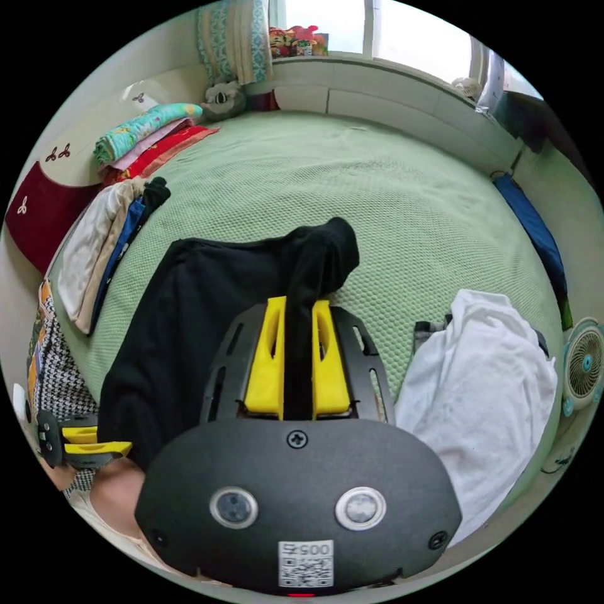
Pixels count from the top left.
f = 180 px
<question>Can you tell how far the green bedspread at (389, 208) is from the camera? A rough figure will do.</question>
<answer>11 inches</answer>
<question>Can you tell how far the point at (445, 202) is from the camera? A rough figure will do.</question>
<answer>12 inches</answer>
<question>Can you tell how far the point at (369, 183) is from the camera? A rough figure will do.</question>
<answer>12 inches</answer>
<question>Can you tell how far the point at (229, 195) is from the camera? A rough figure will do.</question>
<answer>12 inches</answer>
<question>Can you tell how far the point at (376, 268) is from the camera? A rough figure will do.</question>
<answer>9 inches</answer>
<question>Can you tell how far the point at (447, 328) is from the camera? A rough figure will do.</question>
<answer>6 inches</answer>
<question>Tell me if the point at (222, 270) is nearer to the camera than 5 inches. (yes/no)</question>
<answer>No</answer>
